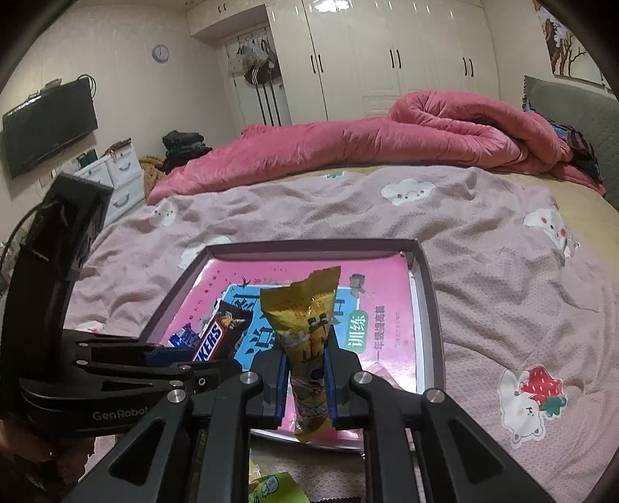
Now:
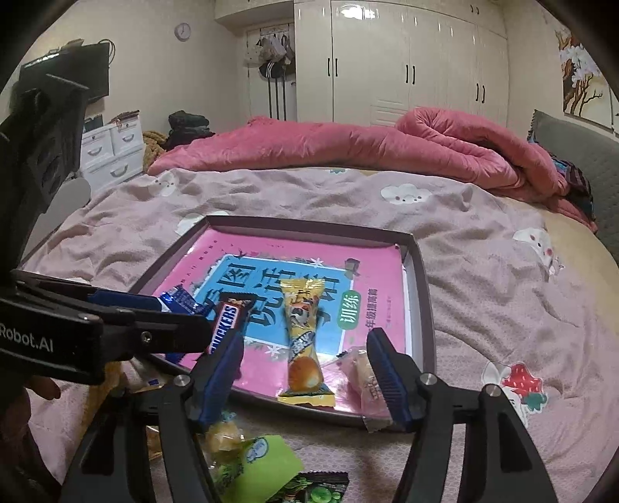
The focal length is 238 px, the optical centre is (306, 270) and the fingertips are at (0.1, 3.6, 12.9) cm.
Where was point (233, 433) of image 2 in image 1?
[252, 469]
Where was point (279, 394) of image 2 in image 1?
[294, 432]
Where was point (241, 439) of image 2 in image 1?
[257, 475]
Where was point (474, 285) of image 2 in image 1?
[487, 287]
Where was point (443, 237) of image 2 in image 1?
[450, 235]
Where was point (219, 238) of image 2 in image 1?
[221, 267]
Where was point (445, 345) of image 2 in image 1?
[457, 359]
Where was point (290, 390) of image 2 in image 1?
[304, 427]
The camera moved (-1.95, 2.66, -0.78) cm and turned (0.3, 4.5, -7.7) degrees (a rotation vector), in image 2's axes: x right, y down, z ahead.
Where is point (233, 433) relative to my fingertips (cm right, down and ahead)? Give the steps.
In image 1: (252, 469)
Lens distortion: too large to triangulate
Depth by eye ≈ 12.3 cm
Right of the camera ≈ -4.8 cm
Down from the camera ≈ 10.6 cm
From the fingertips = (right, down, depth) − fingertips = (-4.8, 10.6, 12.3) − (0.1, 3.6, 12.9) = (-4.9, 7.0, -0.6) cm
Would closing now pinch that exact spot? no
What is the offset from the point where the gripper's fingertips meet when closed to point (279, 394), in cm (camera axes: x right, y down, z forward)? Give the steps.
In image 1: (294, 432)
Lens distortion: too large to triangulate
Depth by eye ≈ 15.0 cm
Right of the camera ≈ -1.9 cm
Down from the camera ≈ 8.7 cm
From the fingertips = (right, down, depth) − fingertips = (-1.9, 8.7, 15.0) − (0.1, 3.6, 12.9) = (-2.0, 5.1, 2.1) cm
Would closing now pinch that exact spot? no
